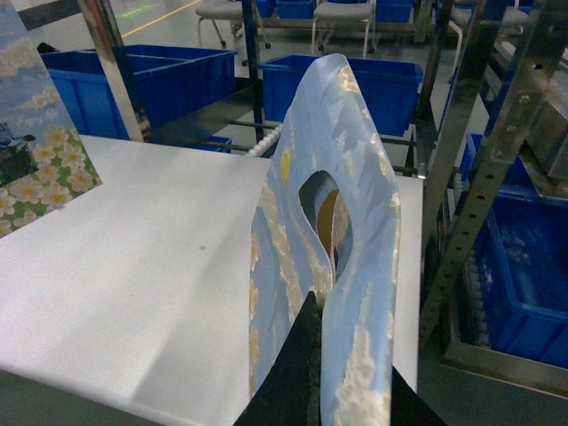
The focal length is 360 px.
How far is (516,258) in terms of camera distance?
104.8cm

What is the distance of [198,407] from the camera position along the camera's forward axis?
364mm

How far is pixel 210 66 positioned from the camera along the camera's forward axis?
1204 millimetres

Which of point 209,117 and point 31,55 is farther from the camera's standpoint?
point 209,117

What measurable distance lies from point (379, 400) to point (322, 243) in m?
0.048

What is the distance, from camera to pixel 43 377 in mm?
393

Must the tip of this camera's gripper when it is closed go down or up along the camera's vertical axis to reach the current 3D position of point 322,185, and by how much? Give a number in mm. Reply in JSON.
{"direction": "up", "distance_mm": 32}

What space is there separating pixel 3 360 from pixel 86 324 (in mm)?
89

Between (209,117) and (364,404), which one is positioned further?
(209,117)

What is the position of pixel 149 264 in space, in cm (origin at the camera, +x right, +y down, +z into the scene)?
(-20.6, 6.9, 51.7)

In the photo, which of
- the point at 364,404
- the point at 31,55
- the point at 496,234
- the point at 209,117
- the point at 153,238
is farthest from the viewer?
the point at 209,117

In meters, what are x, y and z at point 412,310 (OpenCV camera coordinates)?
(0.153, 0.116, 0.444)

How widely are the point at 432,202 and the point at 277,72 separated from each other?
24.81 inches

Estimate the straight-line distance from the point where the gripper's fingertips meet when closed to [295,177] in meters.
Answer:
0.042

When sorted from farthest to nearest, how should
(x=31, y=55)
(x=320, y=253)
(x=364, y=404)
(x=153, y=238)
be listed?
1. (x=153, y=238)
2. (x=31, y=55)
3. (x=320, y=253)
4. (x=364, y=404)

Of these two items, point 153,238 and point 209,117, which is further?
point 209,117

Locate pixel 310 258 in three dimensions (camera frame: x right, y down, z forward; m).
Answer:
(0.006, 0.012, 0.103)

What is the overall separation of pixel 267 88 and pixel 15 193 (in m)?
0.915

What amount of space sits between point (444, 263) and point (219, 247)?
0.539 m

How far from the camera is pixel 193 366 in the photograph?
397 mm

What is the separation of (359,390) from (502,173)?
68.9cm

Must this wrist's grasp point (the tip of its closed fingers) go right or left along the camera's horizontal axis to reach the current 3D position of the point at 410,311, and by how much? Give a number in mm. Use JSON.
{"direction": "right", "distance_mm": 141}

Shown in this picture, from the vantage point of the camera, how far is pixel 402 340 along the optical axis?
41.2 cm

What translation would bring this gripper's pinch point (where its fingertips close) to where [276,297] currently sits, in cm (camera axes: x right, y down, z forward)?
(-1.5, 0.9, 3.9)

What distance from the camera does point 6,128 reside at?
0.843 feet

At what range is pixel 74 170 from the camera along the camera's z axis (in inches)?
11.72

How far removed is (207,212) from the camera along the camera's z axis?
601 millimetres
